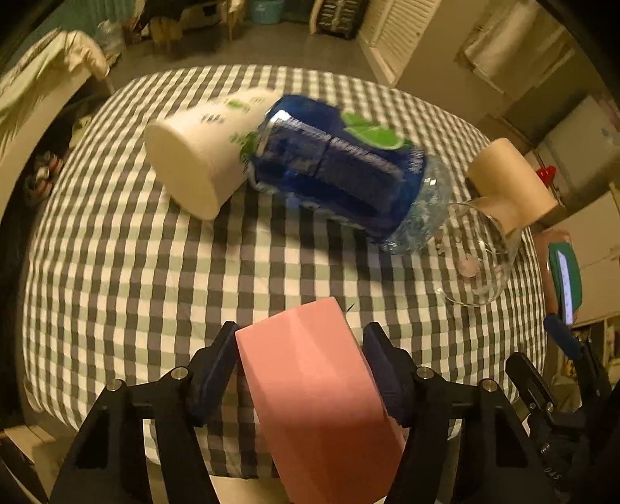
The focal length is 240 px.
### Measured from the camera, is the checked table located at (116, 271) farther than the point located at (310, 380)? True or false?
true

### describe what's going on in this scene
a black gripper is at a pink, box-shaped object on a table with a black and white checked cover. a white paper cup with green leaf prints, a clear bottle with a blue label, a clear glass and a tan cup-like object are lying on the far side. behind the table there's a room with a grey floor and some furniture.

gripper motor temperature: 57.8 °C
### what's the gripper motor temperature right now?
57.8 °C

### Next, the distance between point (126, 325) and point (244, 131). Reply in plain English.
About 13.5 cm apart.

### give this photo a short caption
gripper over a checked table with scattered items

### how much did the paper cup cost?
can't tell from the photo

